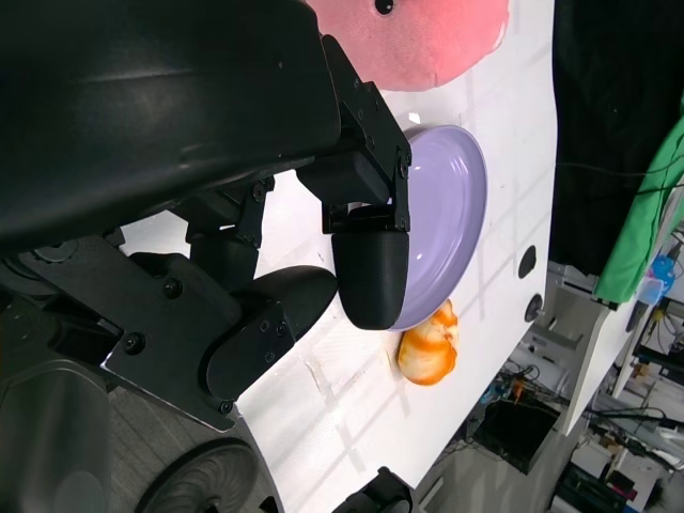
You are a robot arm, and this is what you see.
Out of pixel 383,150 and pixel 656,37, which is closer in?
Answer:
pixel 383,150
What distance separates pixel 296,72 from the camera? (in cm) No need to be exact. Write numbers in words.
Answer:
eight centimetres
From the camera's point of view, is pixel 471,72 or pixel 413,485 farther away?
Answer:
pixel 413,485
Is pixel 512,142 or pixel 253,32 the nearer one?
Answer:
pixel 253,32
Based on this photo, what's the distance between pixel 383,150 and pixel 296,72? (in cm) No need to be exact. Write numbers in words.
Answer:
five centimetres
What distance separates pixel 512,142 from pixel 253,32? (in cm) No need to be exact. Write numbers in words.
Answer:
fifty-one centimetres
